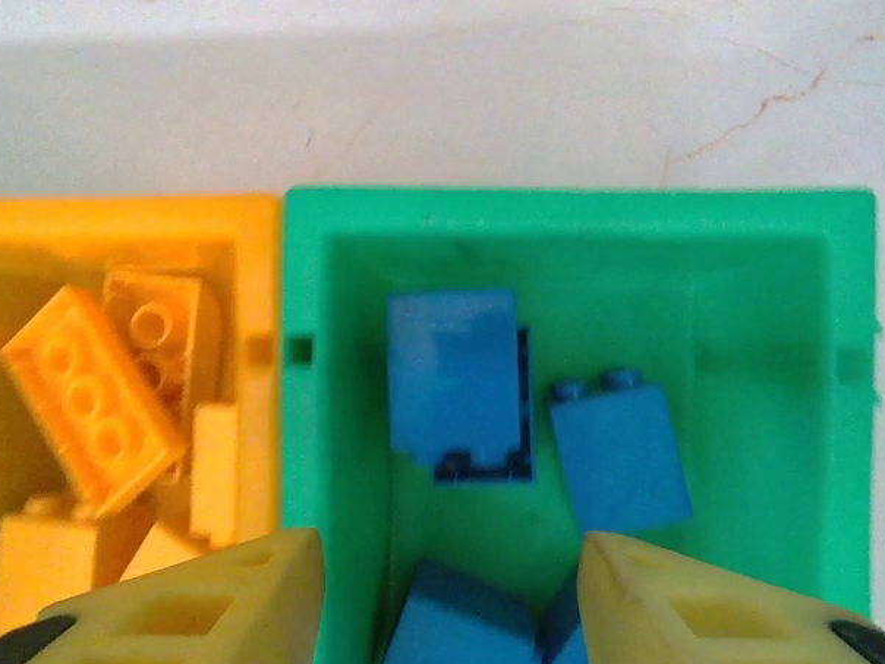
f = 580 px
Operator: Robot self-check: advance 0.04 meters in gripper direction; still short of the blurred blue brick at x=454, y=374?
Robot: Yes.
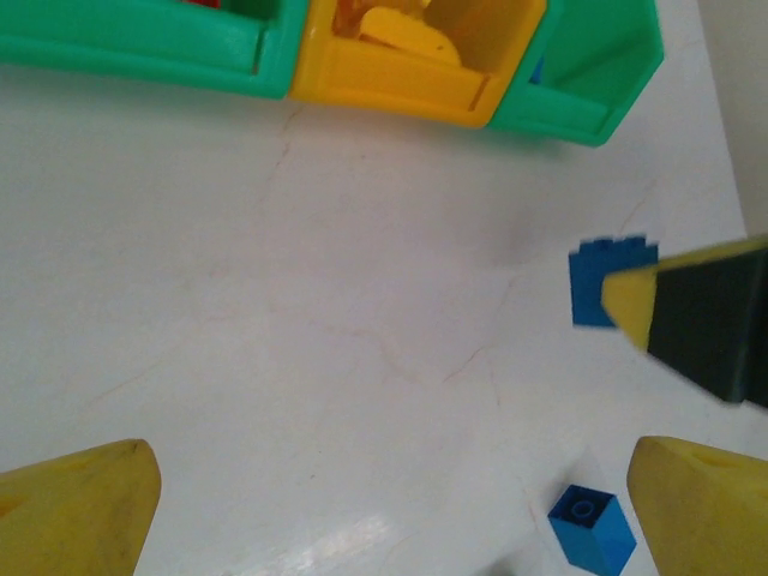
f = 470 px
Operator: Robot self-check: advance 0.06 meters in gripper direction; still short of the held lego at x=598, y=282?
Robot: Yes.
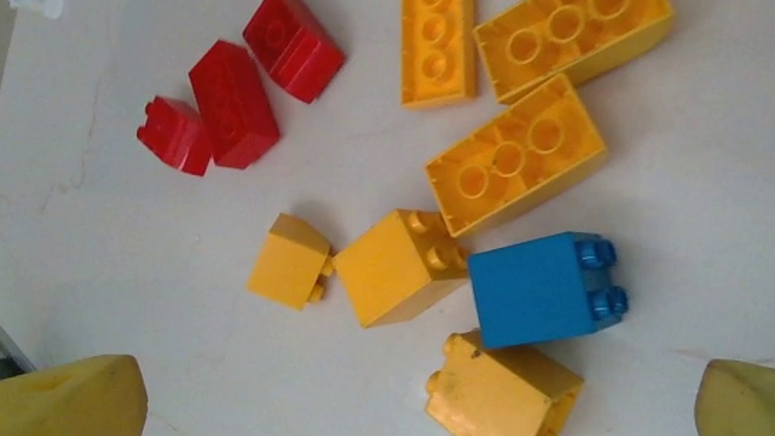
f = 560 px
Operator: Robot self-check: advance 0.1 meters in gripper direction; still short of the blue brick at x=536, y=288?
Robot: No.
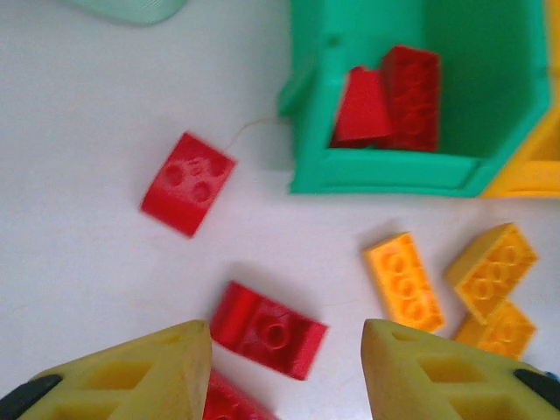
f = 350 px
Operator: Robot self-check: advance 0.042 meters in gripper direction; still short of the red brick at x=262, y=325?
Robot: Yes.
